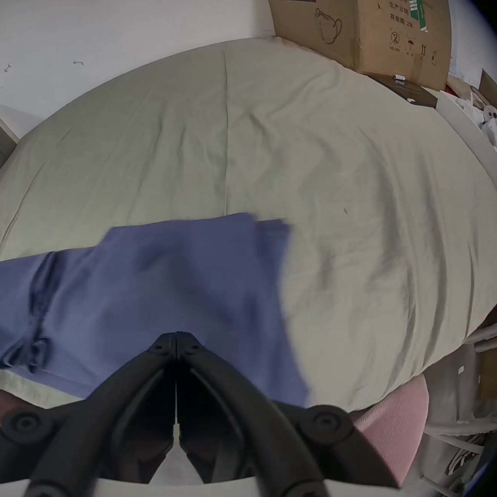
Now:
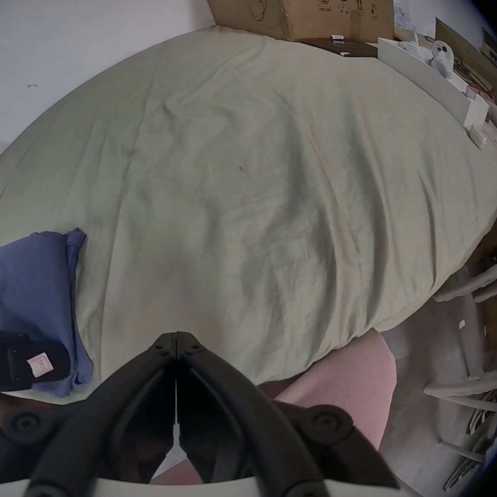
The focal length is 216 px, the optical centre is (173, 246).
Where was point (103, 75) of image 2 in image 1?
[157, 65]
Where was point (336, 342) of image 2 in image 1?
[402, 381]
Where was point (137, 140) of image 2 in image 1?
[227, 149]
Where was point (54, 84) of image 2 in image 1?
[101, 66]
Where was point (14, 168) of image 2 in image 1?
[54, 147]
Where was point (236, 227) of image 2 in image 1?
[345, 272]
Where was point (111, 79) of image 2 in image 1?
[170, 71]
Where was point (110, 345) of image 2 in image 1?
hidden
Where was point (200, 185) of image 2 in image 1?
[309, 220]
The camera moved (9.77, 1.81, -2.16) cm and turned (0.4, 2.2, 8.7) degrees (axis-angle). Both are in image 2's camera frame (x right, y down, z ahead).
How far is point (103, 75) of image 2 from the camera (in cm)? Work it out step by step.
Match in image 1: (157, 65)
Lens distortion: too large to triangulate
Estimated depth ≈ 69.4 cm
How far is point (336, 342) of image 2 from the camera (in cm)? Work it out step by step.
Match in image 1: (402, 381)
Lens distortion: too large to triangulate
Estimated depth ≈ 11.6 cm
